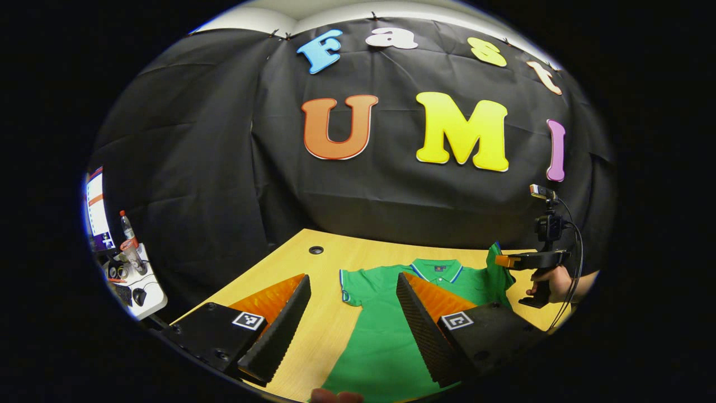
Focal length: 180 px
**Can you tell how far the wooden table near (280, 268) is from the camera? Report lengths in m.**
Along the camera's viewing axis, the wooden table near (280, 268) is 0.462 m out.

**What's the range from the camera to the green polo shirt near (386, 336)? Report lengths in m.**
In this image, the depth of the green polo shirt near (386, 336) is roughly 0.244 m.

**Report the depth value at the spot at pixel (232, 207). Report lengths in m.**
The camera is separated from the spot at pixel (232, 207) by 0.608 m.

